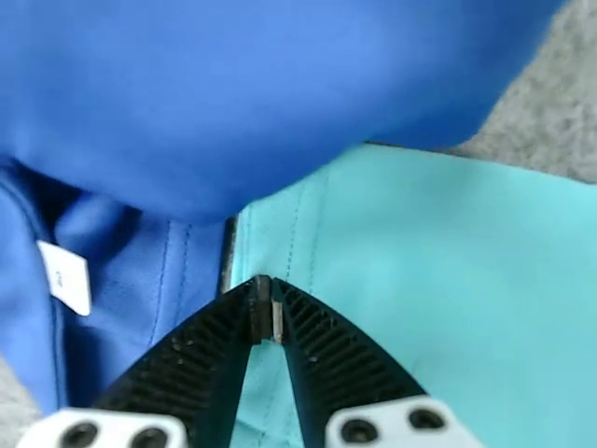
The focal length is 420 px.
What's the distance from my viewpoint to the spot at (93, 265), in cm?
Estimated at 11.4 centimeters.

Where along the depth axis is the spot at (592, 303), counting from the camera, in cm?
Depth: 12.0 centimeters.

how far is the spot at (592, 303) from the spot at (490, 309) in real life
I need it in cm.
Looks like 2.9 centimeters.

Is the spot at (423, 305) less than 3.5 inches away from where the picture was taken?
no

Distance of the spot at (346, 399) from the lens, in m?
0.082 meters.

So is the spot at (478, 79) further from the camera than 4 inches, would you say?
no

